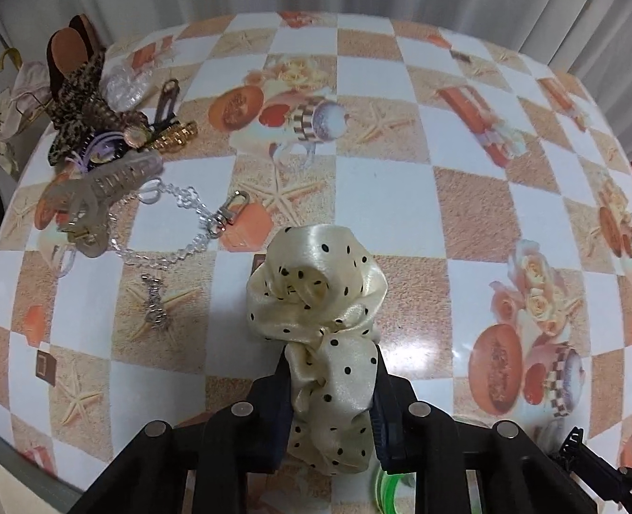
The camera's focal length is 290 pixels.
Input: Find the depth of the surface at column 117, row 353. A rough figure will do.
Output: Looks like 13 centimetres.
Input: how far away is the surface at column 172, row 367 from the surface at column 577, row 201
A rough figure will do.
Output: Roughly 33 centimetres in a straight line.
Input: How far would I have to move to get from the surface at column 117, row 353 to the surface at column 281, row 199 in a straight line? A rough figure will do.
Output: About 13 centimetres, straight-line.
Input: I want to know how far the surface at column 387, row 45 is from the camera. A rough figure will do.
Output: About 24 centimetres from the camera.
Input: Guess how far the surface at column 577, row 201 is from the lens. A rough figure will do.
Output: Roughly 18 centimetres.
